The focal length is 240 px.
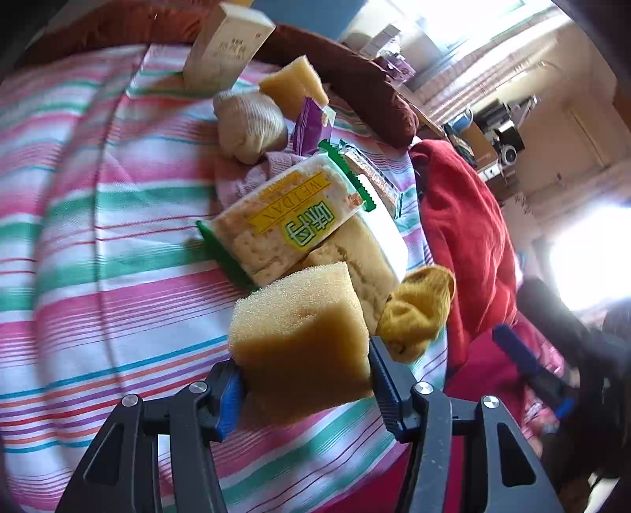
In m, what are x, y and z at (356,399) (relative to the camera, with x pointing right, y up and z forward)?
(0.021, -0.055, 0.098)

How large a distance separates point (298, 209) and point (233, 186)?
0.162 ft

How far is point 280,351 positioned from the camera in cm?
8.7

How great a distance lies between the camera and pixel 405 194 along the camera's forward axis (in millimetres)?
323

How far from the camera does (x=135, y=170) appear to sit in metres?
0.117

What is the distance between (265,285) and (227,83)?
21.8cm

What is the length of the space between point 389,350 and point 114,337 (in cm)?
16.8

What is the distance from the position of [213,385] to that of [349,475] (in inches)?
5.14

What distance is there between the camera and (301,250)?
0.139 metres

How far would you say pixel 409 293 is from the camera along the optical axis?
16.4cm

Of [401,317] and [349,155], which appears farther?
[349,155]

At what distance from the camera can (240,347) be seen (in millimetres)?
89

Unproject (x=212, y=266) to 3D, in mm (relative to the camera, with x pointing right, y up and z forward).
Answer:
(-57, 5, 133)

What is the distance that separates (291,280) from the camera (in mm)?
106

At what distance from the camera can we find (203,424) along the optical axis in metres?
0.061

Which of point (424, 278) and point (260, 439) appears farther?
point (424, 278)

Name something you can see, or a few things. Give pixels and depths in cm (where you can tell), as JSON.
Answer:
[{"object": "beige sock ball", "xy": [251, 126], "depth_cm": 14.6}, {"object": "striped sheet", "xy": [98, 237]}, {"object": "yellow sponge block", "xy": [300, 328], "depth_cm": 8.5}, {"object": "green-edged cracker pack", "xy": [284, 221], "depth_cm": 13.6}]
